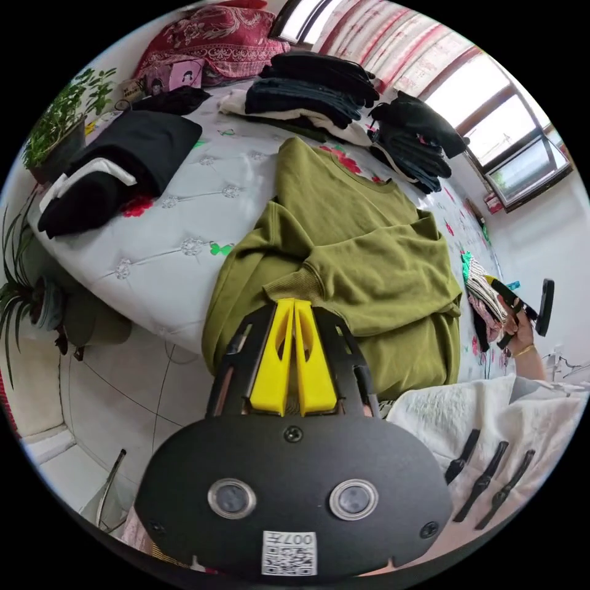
### Point column 166, row 412 closer than 10 inches to the lens?
No

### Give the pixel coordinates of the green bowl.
Not visible

### Estimate how far point column 179, row 310 lies from point column 285, row 252 in the physical scene.
7.8 inches

